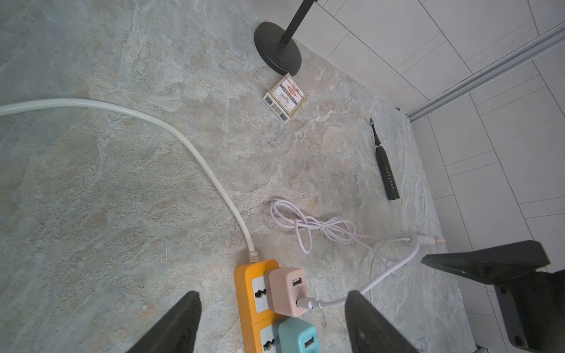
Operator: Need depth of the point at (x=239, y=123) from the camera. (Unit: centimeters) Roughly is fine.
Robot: 31cm from the camera.
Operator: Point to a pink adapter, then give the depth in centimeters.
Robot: (x=287, y=290), 20cm
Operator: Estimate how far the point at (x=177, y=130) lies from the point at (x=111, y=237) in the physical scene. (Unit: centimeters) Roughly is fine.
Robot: ~12cm
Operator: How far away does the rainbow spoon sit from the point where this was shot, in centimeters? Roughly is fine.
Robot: This photo doesn't show any rainbow spoon.
